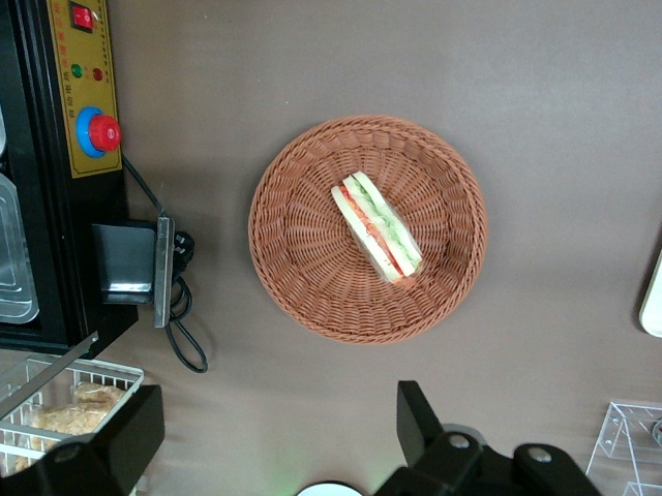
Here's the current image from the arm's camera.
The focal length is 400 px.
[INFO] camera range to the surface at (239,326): 0.617 meters
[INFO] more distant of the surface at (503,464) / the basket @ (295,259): the basket @ (295,259)
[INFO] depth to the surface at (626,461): 0.630 meters
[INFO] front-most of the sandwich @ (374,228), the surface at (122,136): the sandwich @ (374,228)
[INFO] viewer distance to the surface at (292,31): 0.485 meters
